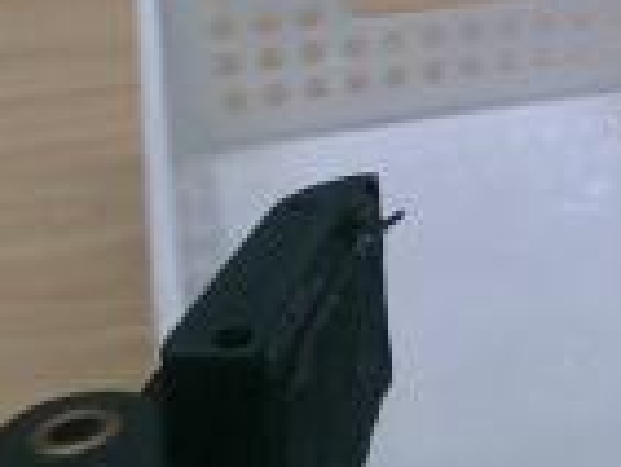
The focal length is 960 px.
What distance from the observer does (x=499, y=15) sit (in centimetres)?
35.4

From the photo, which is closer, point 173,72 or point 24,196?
point 173,72

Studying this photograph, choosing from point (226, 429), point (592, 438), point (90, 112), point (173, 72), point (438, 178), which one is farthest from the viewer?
point (90, 112)

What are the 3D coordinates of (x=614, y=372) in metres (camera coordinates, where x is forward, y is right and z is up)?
(0.285, 0.093, -0.043)

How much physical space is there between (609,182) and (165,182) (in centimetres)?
17.6

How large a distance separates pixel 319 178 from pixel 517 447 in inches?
5.26

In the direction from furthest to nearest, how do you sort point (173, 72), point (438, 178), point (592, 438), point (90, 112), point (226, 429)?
point (90, 112), point (438, 178), point (173, 72), point (592, 438), point (226, 429)

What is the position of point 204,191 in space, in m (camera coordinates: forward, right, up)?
(0.326, -0.032, 0.014)

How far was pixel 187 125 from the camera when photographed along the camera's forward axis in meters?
0.321

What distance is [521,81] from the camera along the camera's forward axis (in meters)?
0.373

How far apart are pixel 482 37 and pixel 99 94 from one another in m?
0.156

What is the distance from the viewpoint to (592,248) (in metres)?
0.322

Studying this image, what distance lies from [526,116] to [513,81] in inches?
0.59

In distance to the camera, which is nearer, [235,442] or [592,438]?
[235,442]

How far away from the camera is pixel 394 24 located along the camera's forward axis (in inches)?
13.85

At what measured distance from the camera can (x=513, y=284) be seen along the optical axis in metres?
0.316

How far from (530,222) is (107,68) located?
0.634ft

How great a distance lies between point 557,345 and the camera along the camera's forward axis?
29.5 centimetres

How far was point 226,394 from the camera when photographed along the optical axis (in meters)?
0.072

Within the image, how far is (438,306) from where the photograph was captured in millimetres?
313

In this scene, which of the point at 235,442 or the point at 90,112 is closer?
the point at 235,442

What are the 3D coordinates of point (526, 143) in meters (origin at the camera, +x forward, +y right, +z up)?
(0.363, 0.083, 0.035)

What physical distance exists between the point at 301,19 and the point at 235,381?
288 mm
